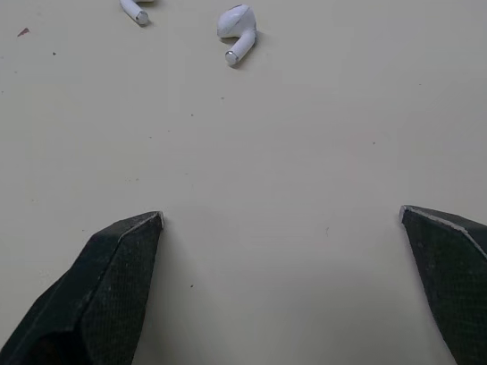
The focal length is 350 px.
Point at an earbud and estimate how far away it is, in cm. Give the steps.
Location: (237, 22)
Endpoints: (230, 9), (245, 53)
Span in the image = sqrt((245 - 230)**2 + (53 - 9)**2) = 46 px
Actual span ~ 1.9 cm
Distance from the camera = focal length * actual span / span in the image = 350 * 1.9 / 46 = 14.5 cm
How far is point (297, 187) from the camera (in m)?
0.113
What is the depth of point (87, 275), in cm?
6.4
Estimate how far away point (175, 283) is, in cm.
9.7
